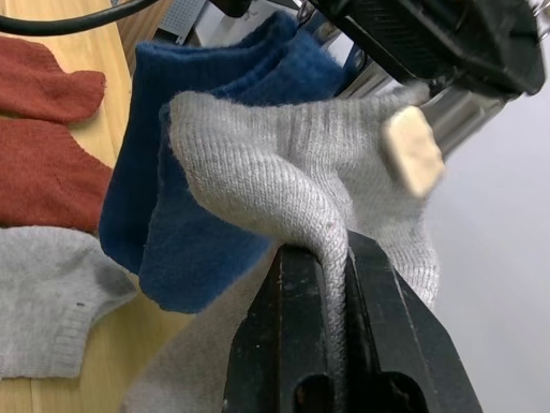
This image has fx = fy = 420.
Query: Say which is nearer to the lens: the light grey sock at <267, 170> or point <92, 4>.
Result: Looks like the light grey sock at <267, 170>.
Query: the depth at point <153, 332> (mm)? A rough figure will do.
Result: Depth: 278 mm.
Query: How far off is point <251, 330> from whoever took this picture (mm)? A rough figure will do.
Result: The depth is 66 mm.
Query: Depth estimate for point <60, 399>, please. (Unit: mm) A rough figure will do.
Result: Close to 225 mm.
